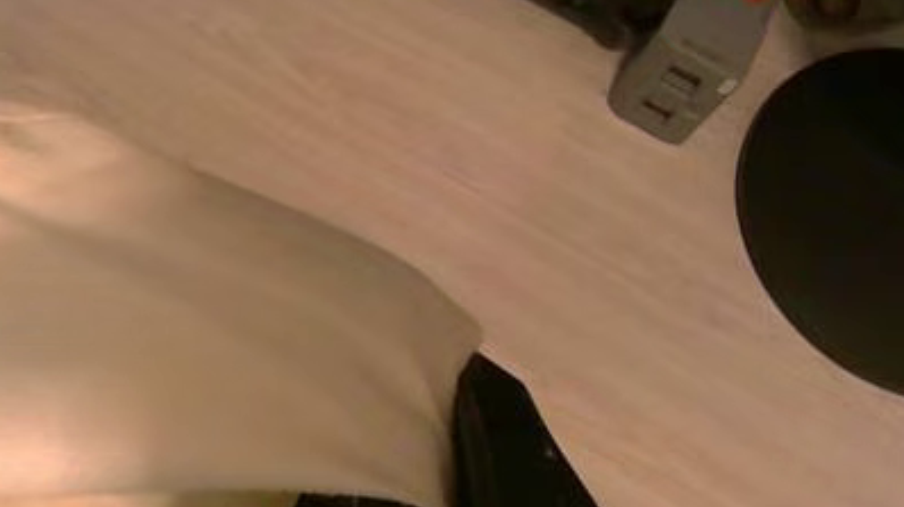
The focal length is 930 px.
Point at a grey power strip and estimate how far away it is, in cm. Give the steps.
Position in the image: (702, 21)
Opposite edges: (676, 0), (755, 53)
Size in the image = sqrt((755 - 676)**2 + (53 - 0)**2) = 95 px
Actual size ~ 7.2 cm
Distance from the camera = focal length * actual size / size in the image = 930 * 7.2 / 95 = 70.5 cm
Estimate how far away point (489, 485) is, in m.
0.076
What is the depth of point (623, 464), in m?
0.733
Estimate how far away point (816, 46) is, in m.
0.837
